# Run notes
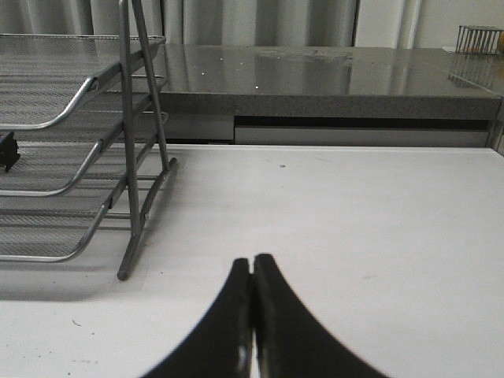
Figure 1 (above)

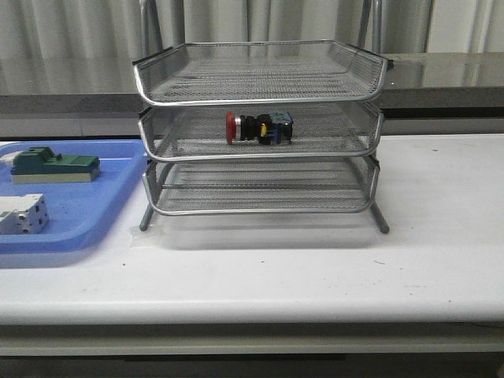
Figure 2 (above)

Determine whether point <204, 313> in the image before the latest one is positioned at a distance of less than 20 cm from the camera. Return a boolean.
false
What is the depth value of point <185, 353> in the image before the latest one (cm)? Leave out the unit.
7
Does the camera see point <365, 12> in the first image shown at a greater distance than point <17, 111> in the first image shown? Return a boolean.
true
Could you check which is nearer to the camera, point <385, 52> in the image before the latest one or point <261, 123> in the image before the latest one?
point <261, 123> in the image before the latest one
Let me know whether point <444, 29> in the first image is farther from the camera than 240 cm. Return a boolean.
false
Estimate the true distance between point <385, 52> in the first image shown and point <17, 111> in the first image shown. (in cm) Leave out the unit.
99
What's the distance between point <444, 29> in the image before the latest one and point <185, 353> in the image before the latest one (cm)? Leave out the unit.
133
